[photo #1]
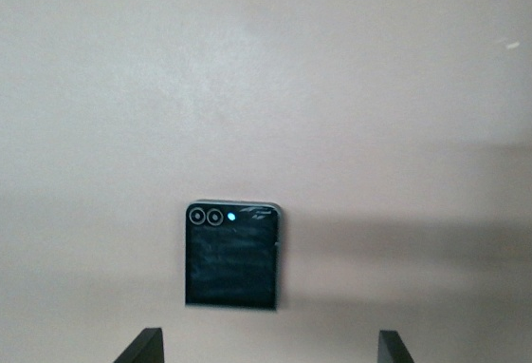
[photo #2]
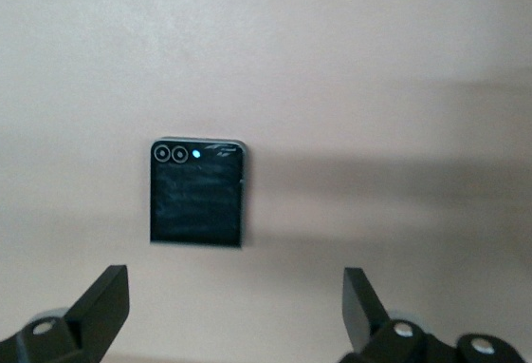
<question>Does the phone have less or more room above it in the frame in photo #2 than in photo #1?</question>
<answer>less</answer>
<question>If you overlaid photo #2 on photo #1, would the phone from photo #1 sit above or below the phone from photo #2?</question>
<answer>below</answer>
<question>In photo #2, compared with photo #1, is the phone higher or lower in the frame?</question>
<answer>higher</answer>
